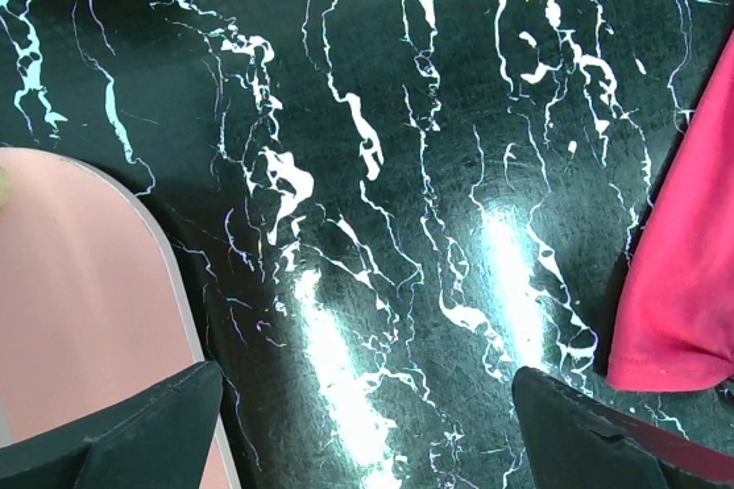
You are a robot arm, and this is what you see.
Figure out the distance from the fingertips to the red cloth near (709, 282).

270 mm.

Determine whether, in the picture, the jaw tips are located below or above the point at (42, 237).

Below.

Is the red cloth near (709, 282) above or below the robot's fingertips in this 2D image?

Above.

